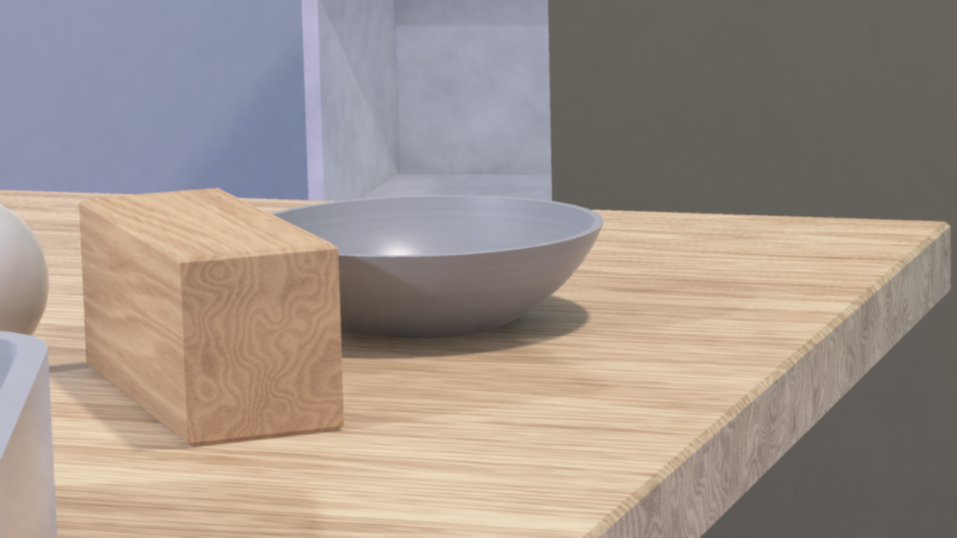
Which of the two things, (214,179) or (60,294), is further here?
(214,179)

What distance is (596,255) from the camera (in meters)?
1.14

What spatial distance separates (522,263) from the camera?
971 mm

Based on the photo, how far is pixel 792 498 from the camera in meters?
2.06

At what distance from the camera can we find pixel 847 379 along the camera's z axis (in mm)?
1028

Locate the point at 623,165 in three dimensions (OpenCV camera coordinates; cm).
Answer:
(9.9, -7.1, 205.4)

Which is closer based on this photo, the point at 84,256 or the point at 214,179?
the point at 84,256

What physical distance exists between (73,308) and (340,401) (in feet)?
0.73

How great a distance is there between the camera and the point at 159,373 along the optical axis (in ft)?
2.88

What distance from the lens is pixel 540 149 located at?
2822 mm

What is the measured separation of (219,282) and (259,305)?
0.55 inches

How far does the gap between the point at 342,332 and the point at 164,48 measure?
8.467 ft

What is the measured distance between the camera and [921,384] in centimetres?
201.1

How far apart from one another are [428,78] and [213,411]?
1990 mm

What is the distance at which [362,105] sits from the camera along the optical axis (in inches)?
106.89

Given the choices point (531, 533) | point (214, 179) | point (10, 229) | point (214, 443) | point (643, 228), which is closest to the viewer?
point (531, 533)

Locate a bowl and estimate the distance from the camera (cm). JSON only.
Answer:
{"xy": [450, 279], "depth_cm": 96.5}

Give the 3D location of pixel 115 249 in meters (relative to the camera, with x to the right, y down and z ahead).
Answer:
(-0.111, -0.006, 0.914)
